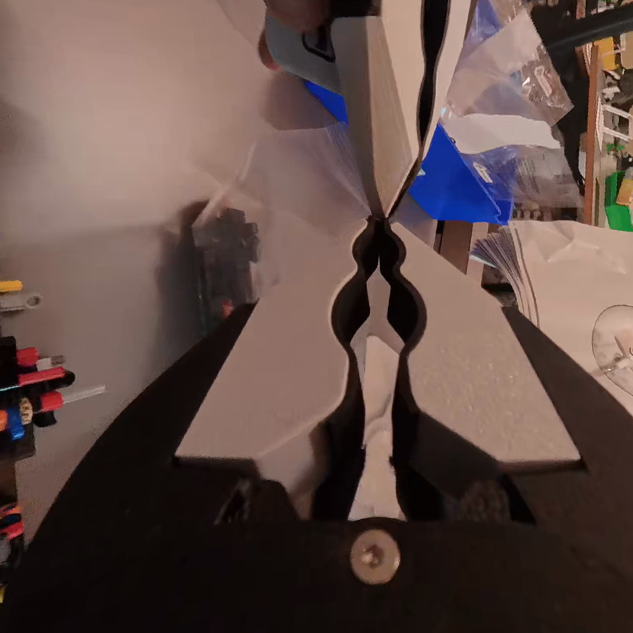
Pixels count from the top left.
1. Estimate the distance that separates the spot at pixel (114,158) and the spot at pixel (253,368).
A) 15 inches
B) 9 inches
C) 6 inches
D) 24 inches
B
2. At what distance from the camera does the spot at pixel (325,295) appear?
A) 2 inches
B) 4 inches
B
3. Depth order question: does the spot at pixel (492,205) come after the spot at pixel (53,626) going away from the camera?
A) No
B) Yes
B
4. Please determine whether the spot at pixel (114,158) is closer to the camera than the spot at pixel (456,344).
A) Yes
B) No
B
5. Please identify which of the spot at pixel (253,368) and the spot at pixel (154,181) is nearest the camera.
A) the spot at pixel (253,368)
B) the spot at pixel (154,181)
A
